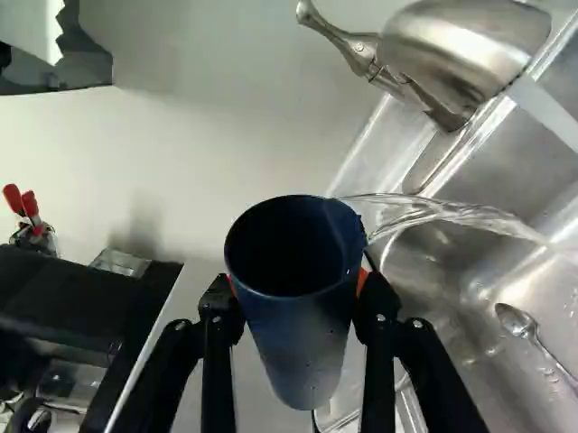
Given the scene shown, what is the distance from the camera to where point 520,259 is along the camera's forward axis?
13.75 inches

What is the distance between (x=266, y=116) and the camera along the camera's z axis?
0.397m

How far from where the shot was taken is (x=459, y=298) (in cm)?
38.6

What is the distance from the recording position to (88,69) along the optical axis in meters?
0.297

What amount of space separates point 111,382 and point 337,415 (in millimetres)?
334

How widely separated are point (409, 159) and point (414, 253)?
0.173 metres

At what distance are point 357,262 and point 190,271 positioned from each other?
0.460 meters

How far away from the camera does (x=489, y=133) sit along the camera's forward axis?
0.918ft

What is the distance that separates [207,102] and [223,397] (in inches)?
16.87

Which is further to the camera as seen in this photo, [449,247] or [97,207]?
[97,207]

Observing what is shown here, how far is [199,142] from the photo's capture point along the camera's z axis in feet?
1.373

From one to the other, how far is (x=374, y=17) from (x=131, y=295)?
622 millimetres

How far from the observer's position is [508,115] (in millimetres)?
265

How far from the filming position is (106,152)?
422mm

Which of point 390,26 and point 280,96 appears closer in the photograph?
point 390,26

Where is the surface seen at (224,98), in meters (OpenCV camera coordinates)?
(-0.128, -0.220, 0.378)

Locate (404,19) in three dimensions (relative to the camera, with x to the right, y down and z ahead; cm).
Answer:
(6.4, -12.3, 12.7)

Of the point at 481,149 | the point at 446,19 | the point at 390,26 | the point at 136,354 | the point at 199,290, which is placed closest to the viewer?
the point at 446,19

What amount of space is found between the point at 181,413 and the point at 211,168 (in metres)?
0.413

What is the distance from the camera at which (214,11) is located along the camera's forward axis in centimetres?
31.2

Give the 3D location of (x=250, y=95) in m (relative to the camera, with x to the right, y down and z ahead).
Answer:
(-0.082, -0.225, 0.376)

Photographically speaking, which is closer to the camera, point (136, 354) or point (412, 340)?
point (412, 340)

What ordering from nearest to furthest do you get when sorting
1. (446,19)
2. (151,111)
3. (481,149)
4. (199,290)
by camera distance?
1. (446,19)
2. (481,149)
3. (151,111)
4. (199,290)
